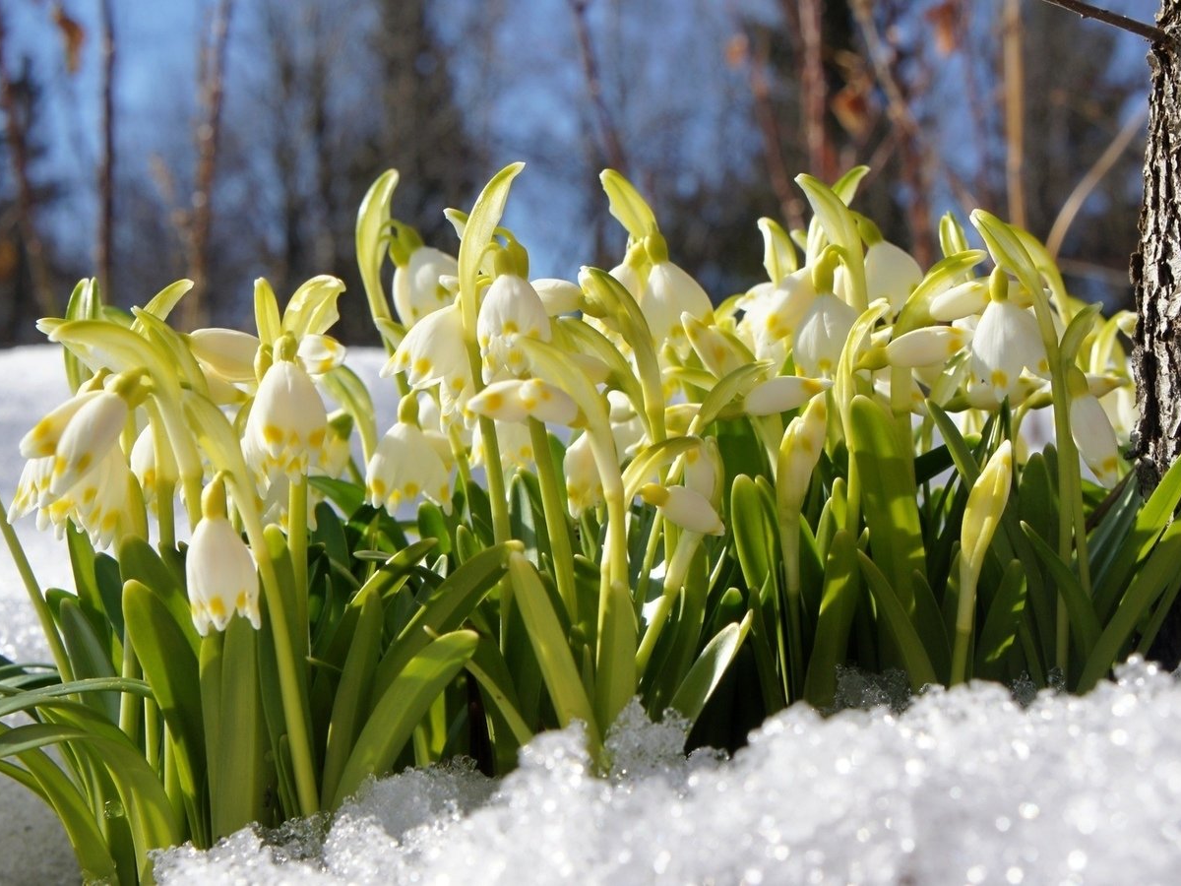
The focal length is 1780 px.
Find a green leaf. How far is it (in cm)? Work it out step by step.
Position in the image: (353, 691)
Edges: (326, 806), (373, 577)
Apparent size = sqrt((373 - 326)^2 + (806 - 577)^2) = 234 px
Physical size: about 3.7 cm
Depth = focal length * physical size / apparent size = 1780 * 3.7 / 234 = 28.1 cm
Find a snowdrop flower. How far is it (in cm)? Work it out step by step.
Position in the image: (219, 568)
Edges: (213, 478), (225, 628)
Apparent size = sqrt((225 - 213)^2 + (628 - 478)^2) = 150 px
Physical size: about 2.1 cm
Depth = focal length * physical size / apparent size = 1780 * 2.1 / 150 = 24.9 cm
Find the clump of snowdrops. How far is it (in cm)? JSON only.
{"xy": [551, 514], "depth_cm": 28.3}
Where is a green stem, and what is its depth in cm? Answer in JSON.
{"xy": [8, 537], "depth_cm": 28.4}
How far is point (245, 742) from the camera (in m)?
0.276
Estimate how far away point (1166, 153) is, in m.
0.305
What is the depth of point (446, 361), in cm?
27.7
